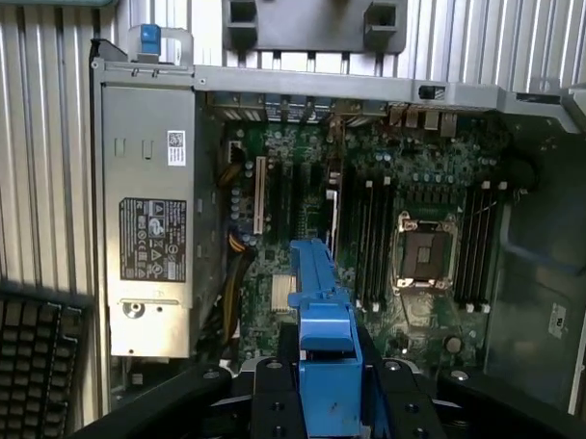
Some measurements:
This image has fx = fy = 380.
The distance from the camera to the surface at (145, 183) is 28.2 centimeters.
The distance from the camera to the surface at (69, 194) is 45.2 centimeters.
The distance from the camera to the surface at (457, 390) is 9.6 centimeters.
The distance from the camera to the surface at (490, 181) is 43.6 centimeters.
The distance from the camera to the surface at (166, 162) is 28.0 centimeters.
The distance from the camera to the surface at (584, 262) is 32.1 centimeters.
